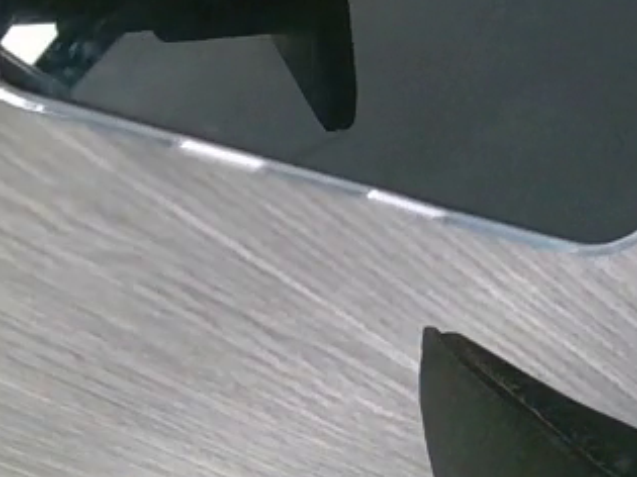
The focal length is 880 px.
- What's the camera depth reading for the point at (x=451, y=15), in m?
- 0.166 m
- What's the depth to the point at (x=170, y=378), in m?
- 0.225 m
- Looking at this photo, what's the depth of the point at (x=5, y=342), in m?
- 0.206 m
